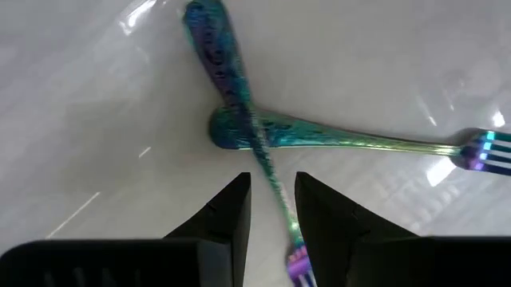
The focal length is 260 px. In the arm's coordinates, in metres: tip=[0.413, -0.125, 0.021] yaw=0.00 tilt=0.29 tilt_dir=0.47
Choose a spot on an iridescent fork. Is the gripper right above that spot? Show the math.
Iridescent fork: at (483, 154)
Spot straight below the gripper: (266, 171)
Offset right in the image ~ 0.132 m
Offset up in the image ~ 0.001 m
Image right, in the arm's axes = (cos(yaw), sin(yaw)) = (cos(0.00), sin(0.00)) = (1.000, 0.000)
Image up, in the arm's axes = (-sin(yaw), cos(yaw)) = (0.000, 1.000)
Move = offset right * image right + offset up * image up = 0.132 * (1.000, 0.000) + 0.001 * (0.000, 1.000) = (0.132, 0.001) m
Goal = tip + move = (0.413, -0.125) + (0.132, 0.001) = (0.545, -0.124) m
Length of the move = sqrt(0.132**2 + 0.001**2) = 0.132 m
Lined up (within 0.02 m)? 0.132 >= 0.02, so no
